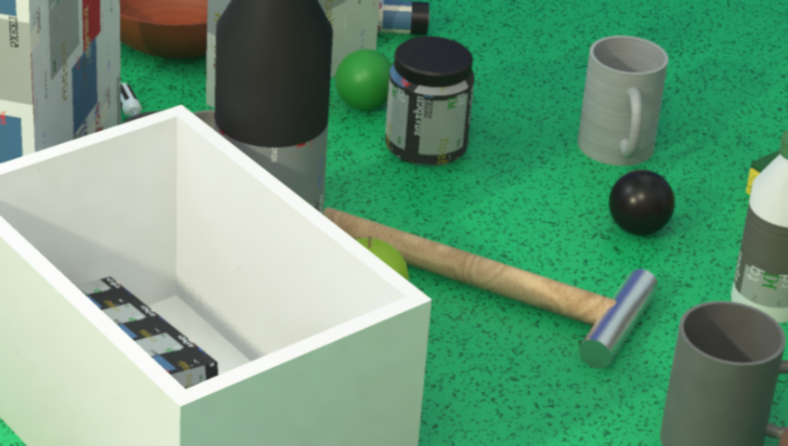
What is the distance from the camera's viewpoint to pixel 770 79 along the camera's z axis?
1974 millimetres

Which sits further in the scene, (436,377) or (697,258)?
(697,258)

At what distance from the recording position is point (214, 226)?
60.00 inches

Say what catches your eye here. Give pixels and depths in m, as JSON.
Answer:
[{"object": "jar", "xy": [429, 101], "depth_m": 1.755}, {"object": "battery", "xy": [403, 17], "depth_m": 1.979}]

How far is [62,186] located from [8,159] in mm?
113

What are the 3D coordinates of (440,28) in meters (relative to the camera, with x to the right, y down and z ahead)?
(0.047, -0.195, 2.017)

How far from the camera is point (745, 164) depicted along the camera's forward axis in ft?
6.028

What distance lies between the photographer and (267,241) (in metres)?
1.468

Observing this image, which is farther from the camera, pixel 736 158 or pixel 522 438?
pixel 736 158

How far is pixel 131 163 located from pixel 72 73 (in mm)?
148

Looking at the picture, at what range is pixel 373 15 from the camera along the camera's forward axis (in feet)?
6.363

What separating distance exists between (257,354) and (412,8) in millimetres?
560

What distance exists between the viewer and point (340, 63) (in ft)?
6.090

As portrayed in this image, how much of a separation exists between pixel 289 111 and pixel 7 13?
222mm

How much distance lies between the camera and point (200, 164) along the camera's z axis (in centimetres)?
151.2

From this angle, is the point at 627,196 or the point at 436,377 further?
the point at 627,196

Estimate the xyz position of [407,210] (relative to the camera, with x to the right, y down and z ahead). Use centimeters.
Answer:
(1.2, -1.1, 173.8)

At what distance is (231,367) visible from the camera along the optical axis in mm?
1537
